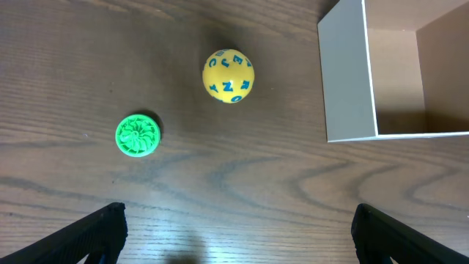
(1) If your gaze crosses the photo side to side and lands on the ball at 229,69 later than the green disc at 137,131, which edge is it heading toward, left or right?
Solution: right
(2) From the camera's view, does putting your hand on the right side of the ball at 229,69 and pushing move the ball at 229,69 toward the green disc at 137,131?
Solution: yes
